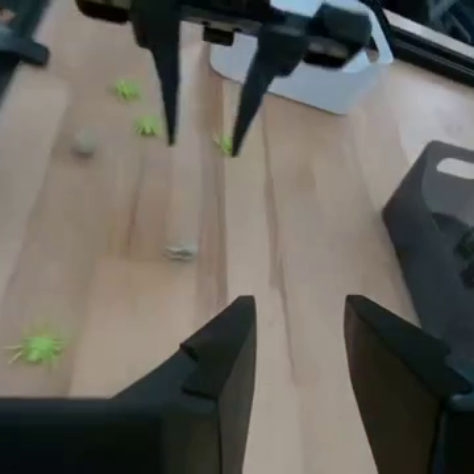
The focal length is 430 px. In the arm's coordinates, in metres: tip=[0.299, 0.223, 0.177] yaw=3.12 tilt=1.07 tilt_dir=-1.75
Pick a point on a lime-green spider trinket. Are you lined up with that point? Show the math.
Lime-green spider trinket: at (40, 348)
Where the gripper would land, going straight down: (189, 463)
Gap right in the picture: about -0.093 m
Gap up in the picture: about 0.050 m
Picture right, in the arm's axes = (cos(yaw), sin(yaw)) = (cos(3.12), sin(3.12)) = (-1.000, 0.022)
Picture up, in the arm's axes = (-sin(yaw), cos(yaw)) = (-0.022, -1.000)
Move = gap right * picture right + gap up * picture up = -0.093 * (-1.000, 0.022) + 0.050 * (-0.022, -1.000) = (0.092, -0.052) m
New position = tip + move = (0.299, 0.223) + (0.092, -0.052) = (0.391, 0.171) m
Distance to move = sqrt(0.092^2 + (-0.052)^2) = 0.106 m
Lined up (within 0.02 m)? 0.106 >= 0.02, so no
